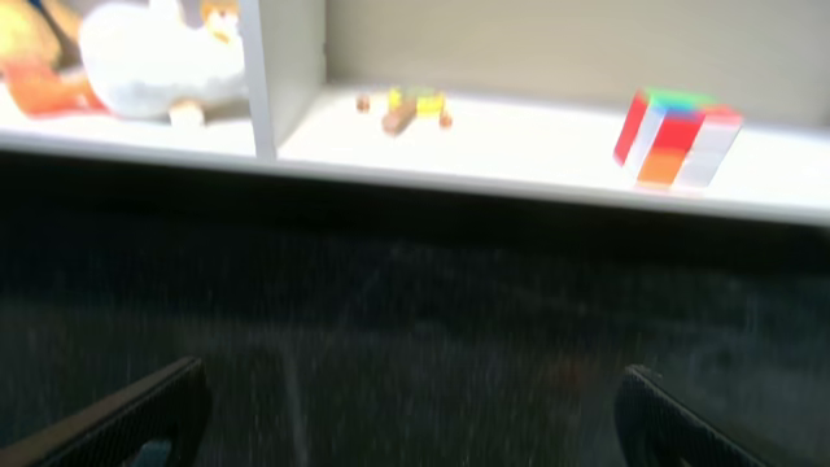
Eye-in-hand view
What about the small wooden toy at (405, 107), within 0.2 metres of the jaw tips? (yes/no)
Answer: No.
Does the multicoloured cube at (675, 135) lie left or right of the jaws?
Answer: right
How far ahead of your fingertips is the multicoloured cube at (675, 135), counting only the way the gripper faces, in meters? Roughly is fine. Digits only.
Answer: 0.20
